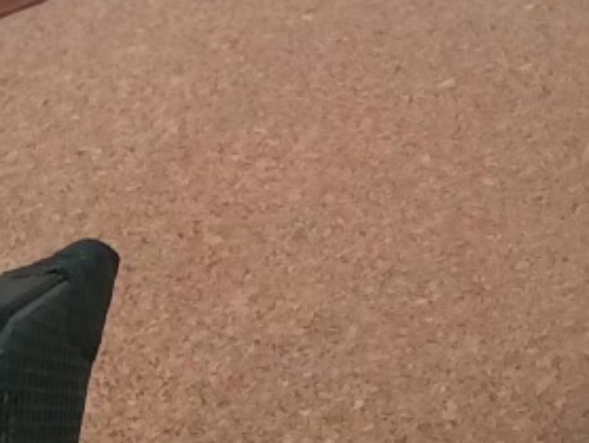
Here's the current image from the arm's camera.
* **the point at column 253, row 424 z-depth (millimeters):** 170
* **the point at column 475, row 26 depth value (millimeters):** 266
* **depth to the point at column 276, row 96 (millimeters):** 250
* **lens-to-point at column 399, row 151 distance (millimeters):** 226
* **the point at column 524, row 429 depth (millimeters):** 163
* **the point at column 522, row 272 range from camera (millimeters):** 191
